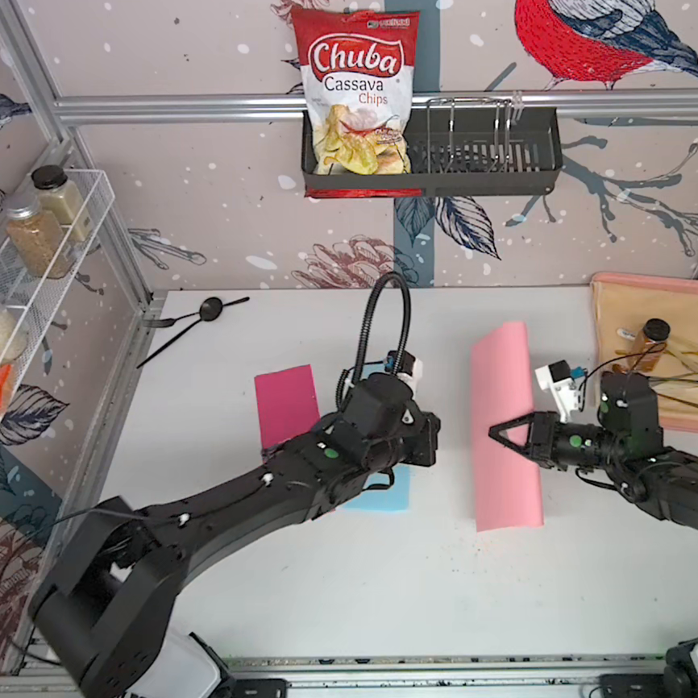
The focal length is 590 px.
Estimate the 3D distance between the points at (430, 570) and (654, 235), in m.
0.816
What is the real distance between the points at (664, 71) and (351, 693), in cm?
103.9
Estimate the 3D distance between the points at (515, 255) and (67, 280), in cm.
83.0
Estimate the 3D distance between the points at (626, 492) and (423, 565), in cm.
33.2
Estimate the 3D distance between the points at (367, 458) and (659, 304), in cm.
81.5
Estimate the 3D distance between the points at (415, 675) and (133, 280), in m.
0.917
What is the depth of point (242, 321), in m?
1.214
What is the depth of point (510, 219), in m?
1.178
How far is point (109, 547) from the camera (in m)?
0.448
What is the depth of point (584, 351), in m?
1.143
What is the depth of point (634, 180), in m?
1.115
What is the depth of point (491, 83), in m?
0.972
